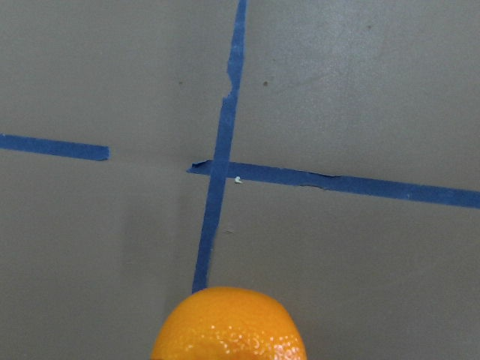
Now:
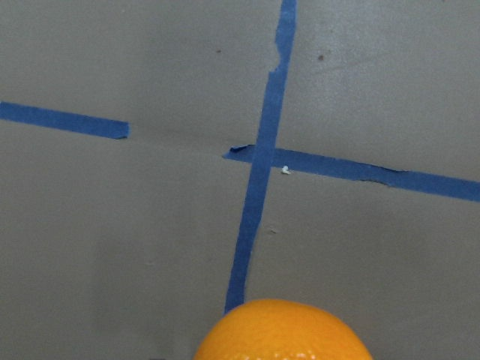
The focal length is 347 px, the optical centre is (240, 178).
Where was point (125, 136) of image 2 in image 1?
[106, 158]
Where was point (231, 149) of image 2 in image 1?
[193, 165]
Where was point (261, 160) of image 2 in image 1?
[218, 172]
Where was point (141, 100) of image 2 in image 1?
[118, 127]
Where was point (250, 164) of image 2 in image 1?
[208, 176]
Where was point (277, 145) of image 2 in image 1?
[230, 160]
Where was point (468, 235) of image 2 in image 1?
[393, 228]
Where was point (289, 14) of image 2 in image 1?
[238, 48]
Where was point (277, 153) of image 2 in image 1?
[231, 166]
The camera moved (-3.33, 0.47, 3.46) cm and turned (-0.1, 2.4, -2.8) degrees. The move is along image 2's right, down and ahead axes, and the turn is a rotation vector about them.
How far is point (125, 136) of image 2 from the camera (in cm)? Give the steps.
Match in image 1: (106, 158)
Lens distortion: small
Without the rotation = (106, 158) rotated by (0.1, -2.4, 2.8) degrees = (90, 150)
Disparity in x = 90 − 125 = -35 px
Pixels from centre = 90 − 240 = -150 px
Depth = (focal length × move right − pixels from centre × move ahead) ÷ disparity = (347 × (-3.33) − (-150) × 3.46) ÷ (-35) = (-1155.51 − (-519)) ÷ (-35) = -636.51 ÷ (-35) = 18.2 cm
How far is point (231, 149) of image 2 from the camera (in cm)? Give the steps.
Match in image 1: (193, 165)
Lens distortion: small
Without the rotation = (193, 165) rotated by (0.1, -2.4, 2.8) degrees = (179, 162)
Disparity in x = 179 − 231 = -52 px
Pixels from centre = 179 − 240 = -61 px
Depth = (focal length × move right − pixels from centre × move ahead) ÷ disparity = (347 × (-3.33) − (-61) × 3.46) ÷ (-52) = (-1155.51 − (-211.06)) ÷ (-52) = -944.45 ÷ (-52) = 18.2 cm
